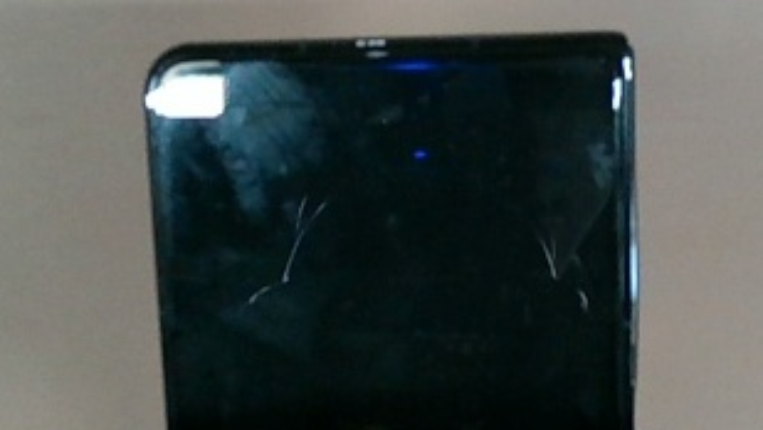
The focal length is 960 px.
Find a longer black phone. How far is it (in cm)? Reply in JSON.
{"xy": [398, 223], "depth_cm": 13.8}
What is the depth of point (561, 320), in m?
0.140
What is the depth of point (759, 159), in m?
0.268
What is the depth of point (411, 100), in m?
0.136
